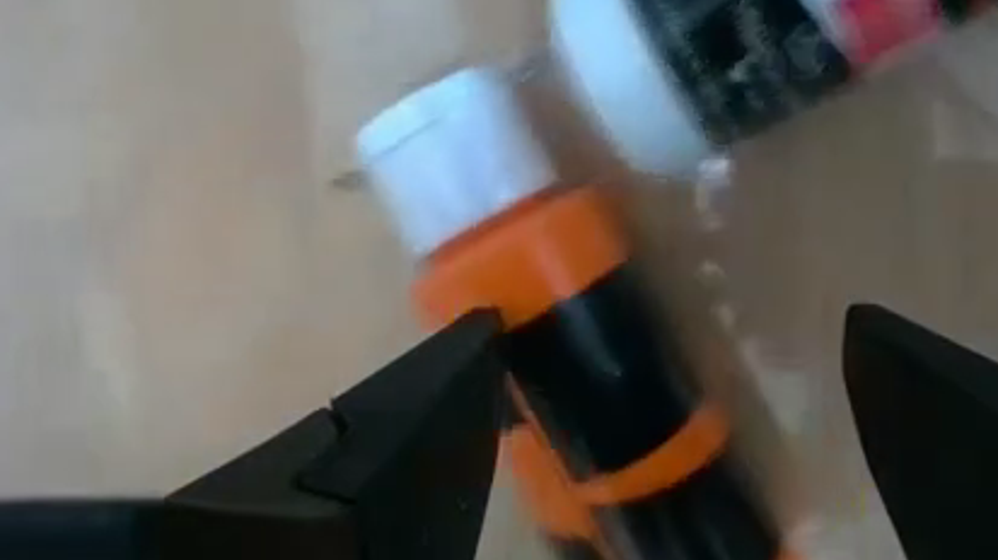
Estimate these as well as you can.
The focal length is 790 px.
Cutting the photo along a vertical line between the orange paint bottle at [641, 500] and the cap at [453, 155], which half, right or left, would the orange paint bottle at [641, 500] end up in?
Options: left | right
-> right
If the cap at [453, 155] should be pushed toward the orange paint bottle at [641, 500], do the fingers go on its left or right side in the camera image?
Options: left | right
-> left
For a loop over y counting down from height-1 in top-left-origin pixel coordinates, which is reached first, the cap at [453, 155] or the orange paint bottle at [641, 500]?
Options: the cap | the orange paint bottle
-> the orange paint bottle
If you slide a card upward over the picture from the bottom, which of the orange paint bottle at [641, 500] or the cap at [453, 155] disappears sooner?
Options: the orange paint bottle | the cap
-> the orange paint bottle
